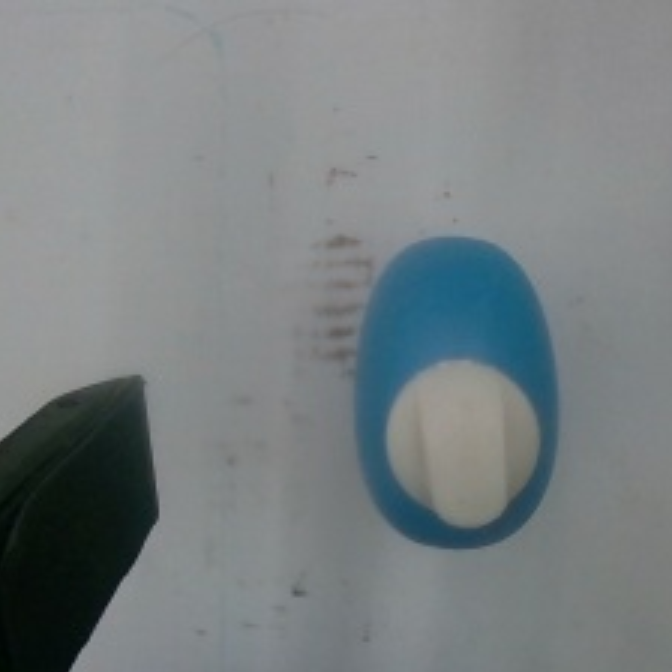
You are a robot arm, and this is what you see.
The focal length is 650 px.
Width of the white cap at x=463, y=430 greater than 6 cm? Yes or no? No.
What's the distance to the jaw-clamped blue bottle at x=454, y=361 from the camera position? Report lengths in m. Approx. 0.145 m.
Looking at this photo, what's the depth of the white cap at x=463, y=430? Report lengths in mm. Approx. 135 mm.
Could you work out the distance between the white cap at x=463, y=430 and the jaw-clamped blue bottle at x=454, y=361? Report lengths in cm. Approx. 1.8 cm.
